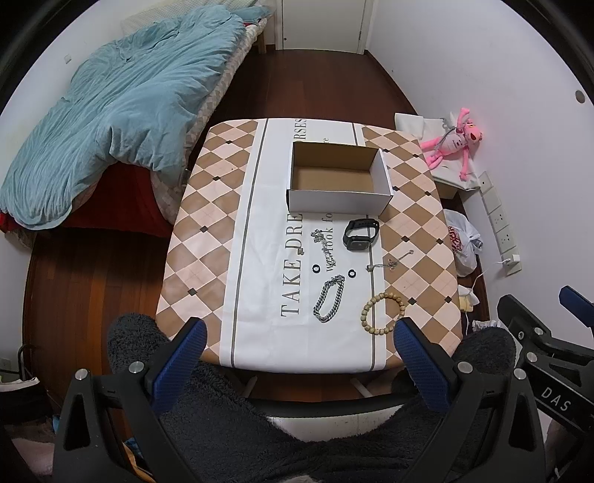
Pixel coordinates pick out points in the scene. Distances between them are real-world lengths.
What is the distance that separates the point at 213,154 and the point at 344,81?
151.8cm

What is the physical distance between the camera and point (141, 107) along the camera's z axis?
35.4cm

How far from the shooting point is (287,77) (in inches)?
54.09

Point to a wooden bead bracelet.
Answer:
[382,313]

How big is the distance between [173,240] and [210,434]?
1.118 feet

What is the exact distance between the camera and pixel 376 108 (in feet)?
4.078

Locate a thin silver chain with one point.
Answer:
[324, 248]

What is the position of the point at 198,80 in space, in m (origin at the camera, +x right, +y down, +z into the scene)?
(-0.291, -0.501, 0.477)

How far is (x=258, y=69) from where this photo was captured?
1436 millimetres

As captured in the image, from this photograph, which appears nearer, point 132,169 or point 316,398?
point 132,169

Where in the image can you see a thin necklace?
(390, 263)

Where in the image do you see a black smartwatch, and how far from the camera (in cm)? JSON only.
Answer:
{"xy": [361, 232], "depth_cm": 40.5}

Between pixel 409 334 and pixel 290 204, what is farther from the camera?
pixel 290 204

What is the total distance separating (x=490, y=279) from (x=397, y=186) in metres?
0.684

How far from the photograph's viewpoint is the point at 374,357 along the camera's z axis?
1.069ft

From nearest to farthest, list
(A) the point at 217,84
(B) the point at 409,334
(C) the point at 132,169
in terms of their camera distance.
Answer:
1. (B) the point at 409,334
2. (C) the point at 132,169
3. (A) the point at 217,84

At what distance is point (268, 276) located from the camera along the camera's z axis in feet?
1.220

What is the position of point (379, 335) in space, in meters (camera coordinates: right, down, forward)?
(0.133, 0.135, 0.339)

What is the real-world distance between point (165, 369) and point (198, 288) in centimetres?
31.7

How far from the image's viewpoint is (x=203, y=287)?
14.22 inches

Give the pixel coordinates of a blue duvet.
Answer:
[111, 111]

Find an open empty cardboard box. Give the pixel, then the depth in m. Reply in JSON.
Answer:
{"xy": [340, 177], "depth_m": 0.446}

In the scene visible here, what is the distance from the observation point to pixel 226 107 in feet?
3.955
